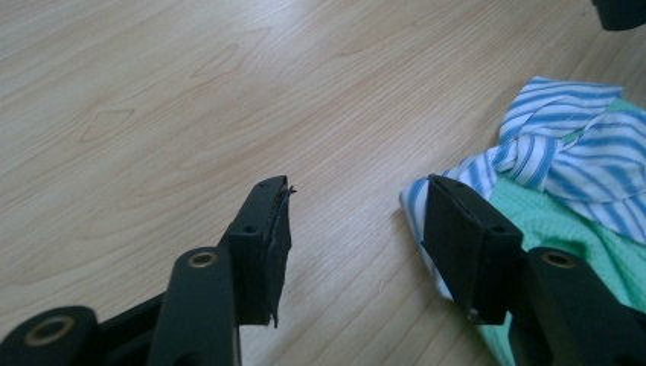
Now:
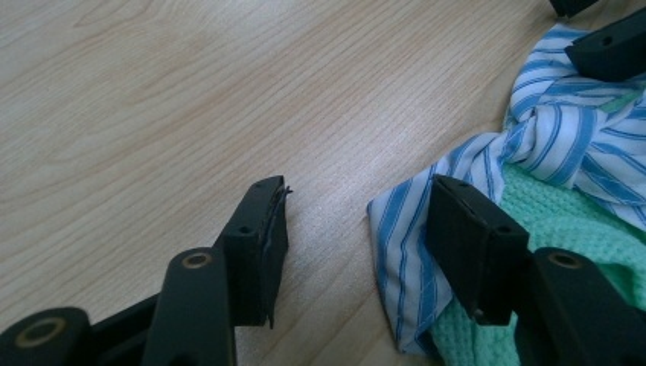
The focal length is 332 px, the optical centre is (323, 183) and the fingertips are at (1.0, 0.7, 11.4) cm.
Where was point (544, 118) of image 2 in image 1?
[523, 141]
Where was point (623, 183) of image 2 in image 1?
[575, 185]
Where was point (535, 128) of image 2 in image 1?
[517, 147]
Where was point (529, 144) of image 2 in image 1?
[513, 157]
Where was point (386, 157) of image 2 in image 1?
[412, 174]
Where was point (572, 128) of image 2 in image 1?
[541, 149]
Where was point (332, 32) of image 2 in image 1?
[373, 86]
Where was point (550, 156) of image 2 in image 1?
[527, 167]
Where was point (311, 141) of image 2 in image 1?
[359, 160]
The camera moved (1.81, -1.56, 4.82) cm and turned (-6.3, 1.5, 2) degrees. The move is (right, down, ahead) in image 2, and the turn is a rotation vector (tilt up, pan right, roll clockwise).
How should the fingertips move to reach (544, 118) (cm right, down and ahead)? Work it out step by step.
In image 1: (523, 141)
Lens distortion: small
With the camera's turn undone = (523, 141) rotated by (6.3, -1.5, -2) degrees = (513, 97)
Parallax in x = 513 − 544 = -31 px
Pixels from centre = 513 − 323 = 190 px
Depth = (focal length × move right − pixels from centre × move ahead) ÷ parallax = (332 × 1.81 − 190 × 4.82) ÷ (-31) = (600.92 − 915.8) ÷ (-31) = -314.88 ÷ (-31) = 10.2 cm
Right of the camera = (x − centre x) × depth ÷ focal length = (544 − 323) × 10.2 ÷ 332 = 6.8 cm
Down from the camera = (y − centre y) × depth ÷ focal length = (118 − 183) × 10.2 ÷ 332 = -2.0 cm
Offset = (right, down, depth) − fingertips = (6.8, -2.0, 10.2) − (1.0, 0.7, 11.4) = (5.8, -2.7, -1.2) cm
Would closing now pinch that exact spot? no
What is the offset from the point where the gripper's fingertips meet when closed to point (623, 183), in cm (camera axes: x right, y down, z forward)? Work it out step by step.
In image 1: (575, 185)
Lens distortion: small
With the camera's turn undone = (575, 185) rotated by (6.3, -1.5, -2) degrees = (562, 140)
Parallax in x = 562 − 623 = -61 px
Pixels from centre = 562 − 323 = 239 px
Depth = (focal length × move right − pixels from centre × move ahead) ÷ parallax = (332 × 1.81 − 239 × 4.82) ÷ (-61) = (600.92 − 1151.98) ÷ (-61) = -551.06 ÷ (-61) = 9.0 cm
Right of the camera = (x − centre x) × depth ÷ focal length = (623 − 323) × 9.0 ÷ 332 = 8.1 cm
Down from the camera = (y − centre y) × depth ÷ focal length = (183 − 183) × 9.0 ÷ 332 = 0.0 cm
Offset = (right, down, depth) − fingertips = (8.1, 0.0, 9.0) − (1.0, 0.7, 11.4) = (7.1, -0.7, -2.4) cm
Would closing now pinch that exact spot? no
